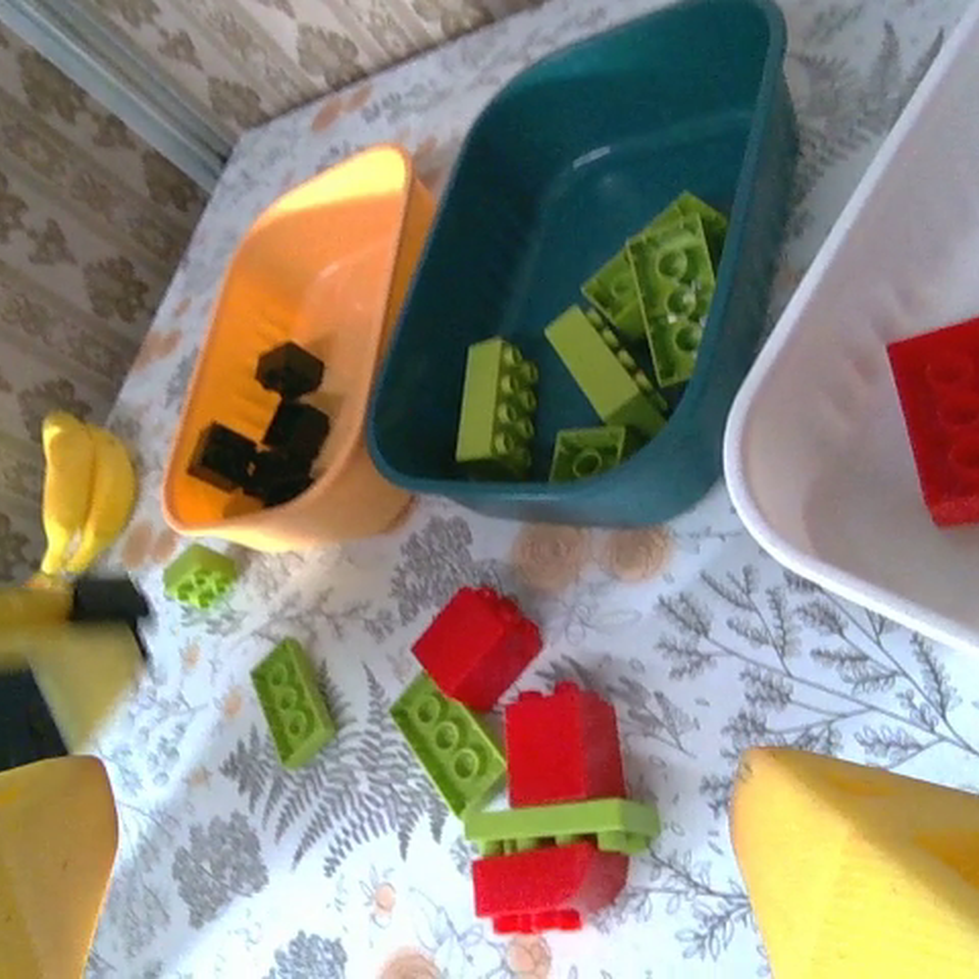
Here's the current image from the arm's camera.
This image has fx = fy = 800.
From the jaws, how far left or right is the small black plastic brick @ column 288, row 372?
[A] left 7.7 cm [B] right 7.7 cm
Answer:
A
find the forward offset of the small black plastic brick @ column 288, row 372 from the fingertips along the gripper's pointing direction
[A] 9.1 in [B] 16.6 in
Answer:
B
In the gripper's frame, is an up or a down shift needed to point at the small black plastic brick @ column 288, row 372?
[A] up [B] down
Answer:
B
